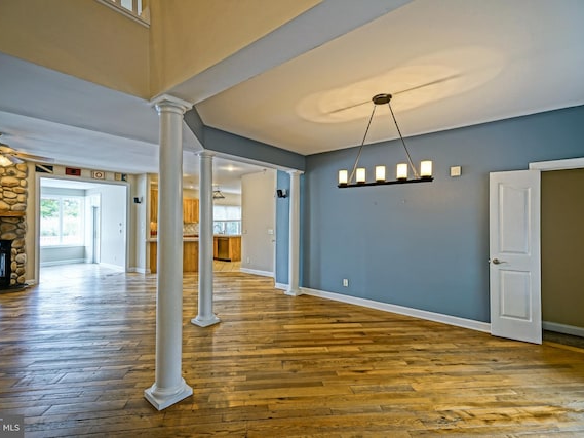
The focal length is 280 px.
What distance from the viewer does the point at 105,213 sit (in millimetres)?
8590

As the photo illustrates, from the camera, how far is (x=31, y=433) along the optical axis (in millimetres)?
1860

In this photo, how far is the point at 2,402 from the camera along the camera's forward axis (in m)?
2.16

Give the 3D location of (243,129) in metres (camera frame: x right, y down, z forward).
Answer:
(-0.69, -1.26, 4.00)

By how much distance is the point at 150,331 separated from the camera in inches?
143

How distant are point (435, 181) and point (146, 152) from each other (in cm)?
504

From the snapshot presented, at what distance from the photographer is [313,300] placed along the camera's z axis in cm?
529

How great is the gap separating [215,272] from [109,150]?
405 cm

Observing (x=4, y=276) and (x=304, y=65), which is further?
(x=4, y=276)

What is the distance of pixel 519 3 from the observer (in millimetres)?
1807

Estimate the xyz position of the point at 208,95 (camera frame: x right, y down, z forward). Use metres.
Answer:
(-0.68, -1.00, 2.29)

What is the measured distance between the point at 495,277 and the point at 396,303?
1.41m

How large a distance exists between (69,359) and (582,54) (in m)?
5.40

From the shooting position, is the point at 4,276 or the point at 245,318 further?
the point at 4,276

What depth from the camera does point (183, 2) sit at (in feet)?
6.64

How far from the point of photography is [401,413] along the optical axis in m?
2.20

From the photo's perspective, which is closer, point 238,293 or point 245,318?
point 245,318

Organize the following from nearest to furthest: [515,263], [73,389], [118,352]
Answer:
[73,389] → [118,352] → [515,263]

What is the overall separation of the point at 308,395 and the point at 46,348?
2977 millimetres

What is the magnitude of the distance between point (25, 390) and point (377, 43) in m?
3.99

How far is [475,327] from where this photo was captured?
3.94m

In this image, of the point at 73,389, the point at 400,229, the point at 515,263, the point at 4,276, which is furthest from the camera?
the point at 4,276

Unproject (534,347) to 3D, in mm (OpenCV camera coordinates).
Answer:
(2832, 1505, 3454)
